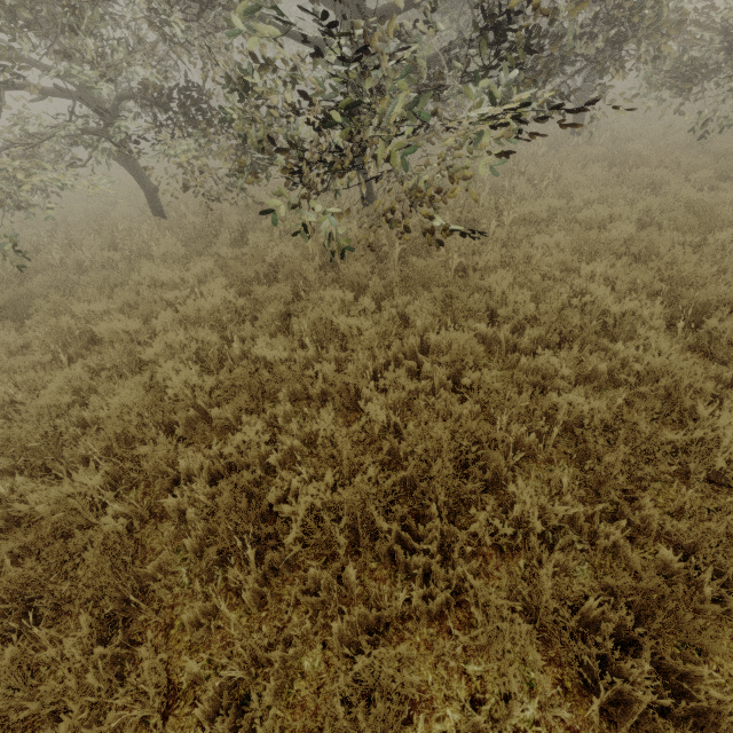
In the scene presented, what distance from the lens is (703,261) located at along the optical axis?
5676 mm

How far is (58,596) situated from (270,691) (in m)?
1.95

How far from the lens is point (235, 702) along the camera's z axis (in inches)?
91.3

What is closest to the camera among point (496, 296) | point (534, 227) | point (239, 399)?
point (239, 399)

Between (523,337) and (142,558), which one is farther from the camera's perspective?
(523,337)

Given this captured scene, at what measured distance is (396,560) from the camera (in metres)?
2.89

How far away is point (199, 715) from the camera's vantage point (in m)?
2.21

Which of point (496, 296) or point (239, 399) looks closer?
point (239, 399)

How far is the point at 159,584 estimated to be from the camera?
9.94ft

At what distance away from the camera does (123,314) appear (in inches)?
261

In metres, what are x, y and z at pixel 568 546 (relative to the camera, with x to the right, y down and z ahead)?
(1.64, 1.46, 2.97)

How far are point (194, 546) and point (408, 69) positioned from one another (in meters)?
4.58

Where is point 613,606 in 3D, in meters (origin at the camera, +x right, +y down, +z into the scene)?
(1.66, 1.61, 2.46)

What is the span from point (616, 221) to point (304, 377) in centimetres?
676

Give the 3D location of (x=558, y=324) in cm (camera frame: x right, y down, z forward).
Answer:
(242, -53, 463)

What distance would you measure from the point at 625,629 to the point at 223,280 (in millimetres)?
7014

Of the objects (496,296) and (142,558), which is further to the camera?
(496,296)

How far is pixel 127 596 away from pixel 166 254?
746 cm

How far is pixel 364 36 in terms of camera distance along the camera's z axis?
323cm

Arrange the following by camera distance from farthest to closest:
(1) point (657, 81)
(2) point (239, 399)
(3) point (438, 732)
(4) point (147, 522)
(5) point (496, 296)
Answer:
(1) point (657, 81) > (5) point (496, 296) > (2) point (239, 399) > (4) point (147, 522) > (3) point (438, 732)

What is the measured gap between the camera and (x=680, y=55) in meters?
8.87

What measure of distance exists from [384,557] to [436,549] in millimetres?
418

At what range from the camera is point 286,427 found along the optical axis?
160 inches
